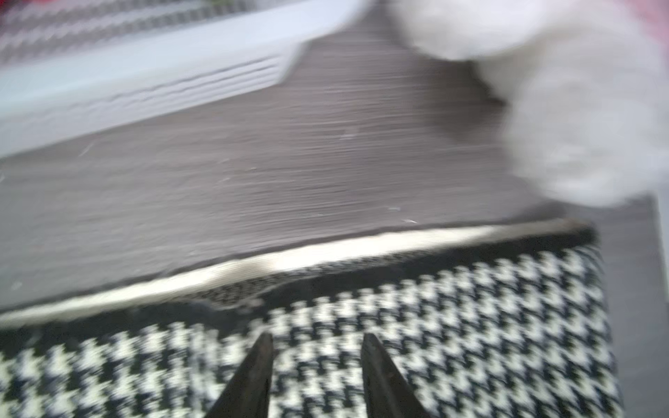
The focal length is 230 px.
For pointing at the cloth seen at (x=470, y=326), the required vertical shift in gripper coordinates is down.
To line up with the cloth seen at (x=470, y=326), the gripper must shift right.
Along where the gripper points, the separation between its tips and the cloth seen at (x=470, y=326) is 7.9 centimeters.
